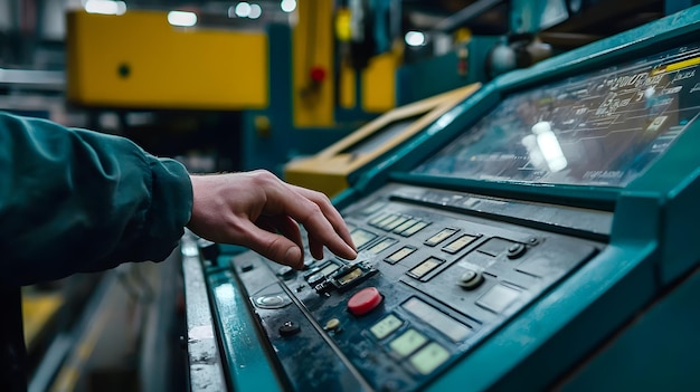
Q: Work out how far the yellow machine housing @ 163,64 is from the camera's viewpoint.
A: Depth: 4.79 m.
